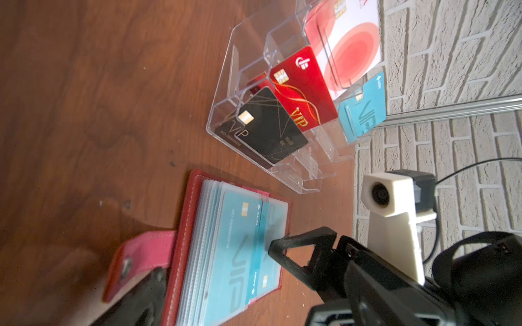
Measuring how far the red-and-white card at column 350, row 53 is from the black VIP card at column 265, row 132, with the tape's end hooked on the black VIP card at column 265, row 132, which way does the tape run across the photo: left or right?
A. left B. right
B. right
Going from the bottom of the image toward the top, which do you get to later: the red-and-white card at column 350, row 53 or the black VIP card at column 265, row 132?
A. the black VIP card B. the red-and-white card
B. the red-and-white card
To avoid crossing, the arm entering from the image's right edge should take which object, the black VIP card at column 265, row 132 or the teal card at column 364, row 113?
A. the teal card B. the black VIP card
A. the teal card
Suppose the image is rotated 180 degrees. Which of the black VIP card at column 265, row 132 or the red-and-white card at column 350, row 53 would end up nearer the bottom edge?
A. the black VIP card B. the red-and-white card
B. the red-and-white card
